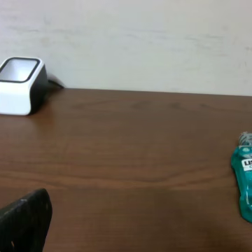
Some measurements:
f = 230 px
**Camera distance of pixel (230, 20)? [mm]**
512 mm, roughly.

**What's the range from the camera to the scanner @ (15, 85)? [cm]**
The depth is 48.1 cm.

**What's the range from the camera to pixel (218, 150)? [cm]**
Close to 39.5 cm.

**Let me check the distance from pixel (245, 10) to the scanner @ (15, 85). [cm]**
The distance is about 53.5 cm.

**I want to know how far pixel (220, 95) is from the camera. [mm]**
Depth: 608 mm.

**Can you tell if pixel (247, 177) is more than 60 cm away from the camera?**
No.

